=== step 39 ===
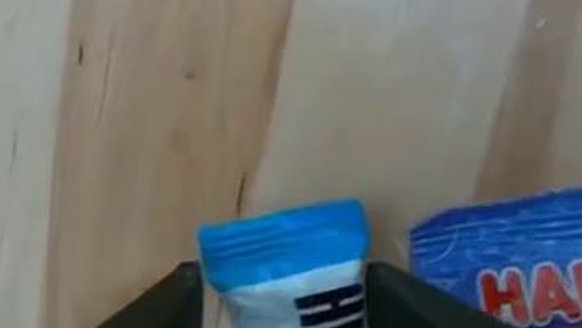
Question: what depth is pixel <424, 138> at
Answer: 11.0 centimetres.

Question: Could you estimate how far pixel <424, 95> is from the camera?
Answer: 10.9 centimetres.

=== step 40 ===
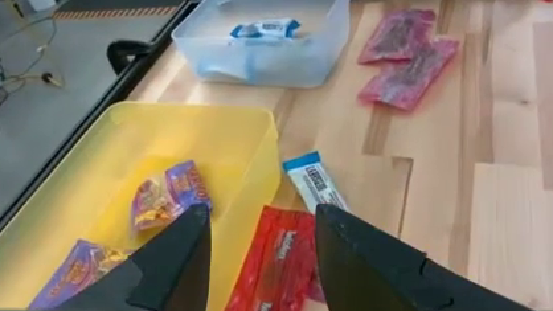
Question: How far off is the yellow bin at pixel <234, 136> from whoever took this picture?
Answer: 38.5 centimetres.

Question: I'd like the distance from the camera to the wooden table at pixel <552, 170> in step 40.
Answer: 33.0 centimetres.

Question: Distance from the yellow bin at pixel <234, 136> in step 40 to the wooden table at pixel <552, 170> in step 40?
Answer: 24.2 centimetres.

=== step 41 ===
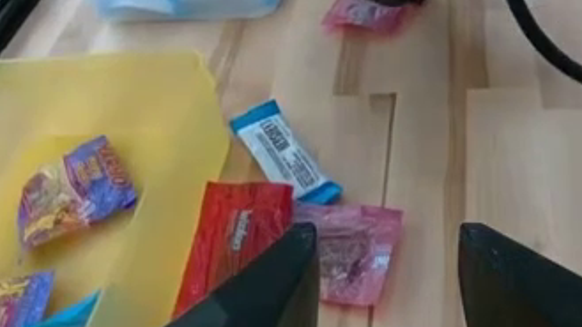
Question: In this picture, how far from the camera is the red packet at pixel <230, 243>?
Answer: 30.9 centimetres.

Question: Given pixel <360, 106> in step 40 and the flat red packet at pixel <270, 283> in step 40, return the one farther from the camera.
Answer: Pixel <360, 106> in step 40.

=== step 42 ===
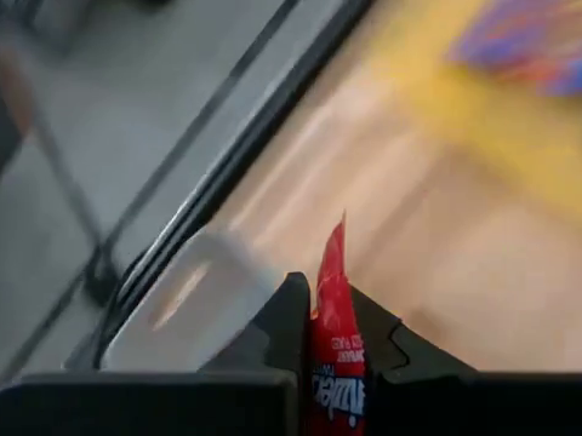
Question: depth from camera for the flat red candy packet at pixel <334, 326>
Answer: 7.7 centimetres.

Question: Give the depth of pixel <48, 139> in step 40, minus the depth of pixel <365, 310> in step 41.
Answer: 179.2 centimetres.

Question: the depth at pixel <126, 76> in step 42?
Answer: 199.6 centimetres.

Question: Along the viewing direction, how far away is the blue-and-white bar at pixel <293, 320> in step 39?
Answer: 9.7 centimetres.

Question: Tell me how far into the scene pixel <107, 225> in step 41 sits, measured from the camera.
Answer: 36.0 centimetres.

